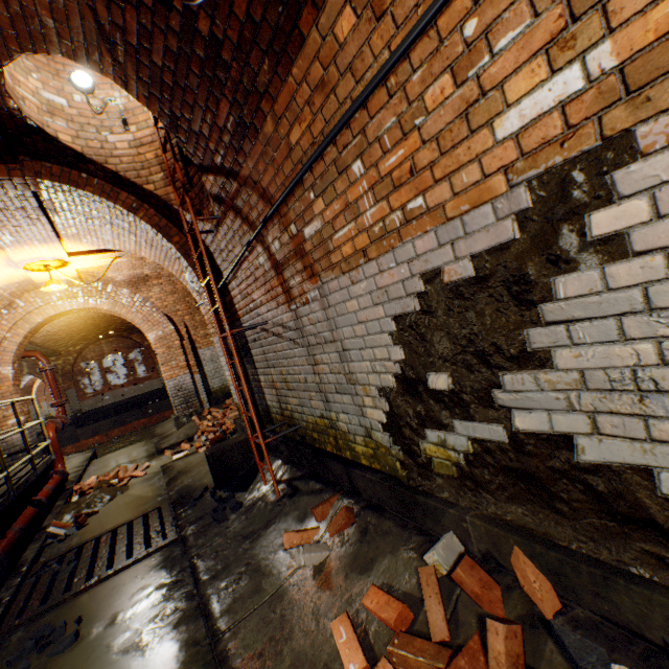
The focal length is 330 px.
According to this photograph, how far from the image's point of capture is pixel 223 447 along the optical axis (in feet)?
15.3

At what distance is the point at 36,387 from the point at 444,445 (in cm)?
4114

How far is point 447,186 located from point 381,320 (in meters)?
0.90

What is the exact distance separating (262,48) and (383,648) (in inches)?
137

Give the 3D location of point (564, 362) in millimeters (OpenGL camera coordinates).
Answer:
(908, -109, -1318)

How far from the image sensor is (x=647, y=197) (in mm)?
1013

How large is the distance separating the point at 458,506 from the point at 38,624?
13.6 feet

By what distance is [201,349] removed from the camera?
34.3 ft

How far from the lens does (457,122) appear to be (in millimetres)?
1403

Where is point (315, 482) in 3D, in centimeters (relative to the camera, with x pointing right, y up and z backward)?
(-20, -149, -338)

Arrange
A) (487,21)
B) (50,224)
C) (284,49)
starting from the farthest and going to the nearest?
(50,224) → (284,49) → (487,21)

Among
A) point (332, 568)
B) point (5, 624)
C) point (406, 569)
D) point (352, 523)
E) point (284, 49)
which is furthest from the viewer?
point (5, 624)

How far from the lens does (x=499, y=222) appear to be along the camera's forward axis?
4.49 feet

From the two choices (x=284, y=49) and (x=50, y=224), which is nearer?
(x=284, y=49)

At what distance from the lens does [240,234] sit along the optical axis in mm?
3561

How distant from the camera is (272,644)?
2104mm

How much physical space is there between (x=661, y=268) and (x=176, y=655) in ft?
11.7

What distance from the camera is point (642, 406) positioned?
1172 mm

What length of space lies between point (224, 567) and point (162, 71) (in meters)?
4.13

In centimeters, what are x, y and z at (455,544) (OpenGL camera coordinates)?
(71, -123, -197)

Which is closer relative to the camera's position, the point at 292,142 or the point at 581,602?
the point at 581,602

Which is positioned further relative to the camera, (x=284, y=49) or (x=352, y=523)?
(x=352, y=523)

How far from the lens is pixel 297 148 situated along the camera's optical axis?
2277 mm
